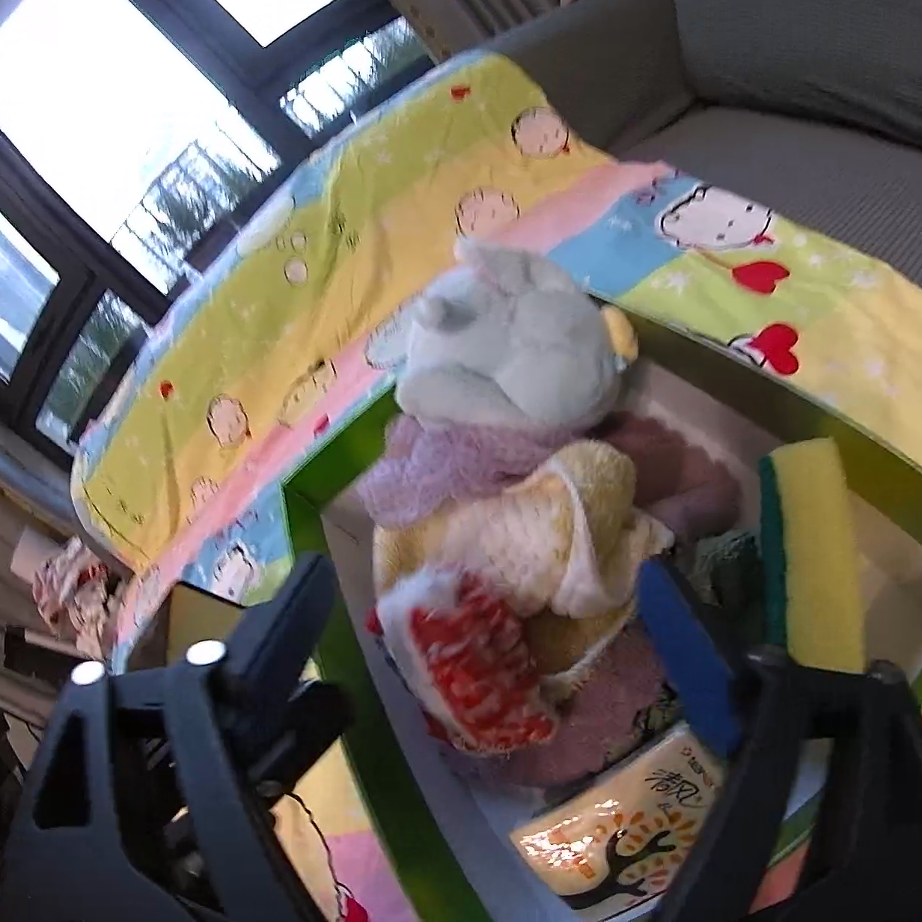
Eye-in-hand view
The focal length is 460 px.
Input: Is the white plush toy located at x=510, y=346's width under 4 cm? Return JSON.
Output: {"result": false}
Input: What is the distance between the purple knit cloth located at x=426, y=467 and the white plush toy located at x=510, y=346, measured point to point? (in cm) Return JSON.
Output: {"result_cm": 6.1}
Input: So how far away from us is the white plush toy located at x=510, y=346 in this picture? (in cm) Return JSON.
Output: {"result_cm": 18.9}
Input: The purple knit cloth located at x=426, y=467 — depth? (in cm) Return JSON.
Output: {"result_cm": 19.2}
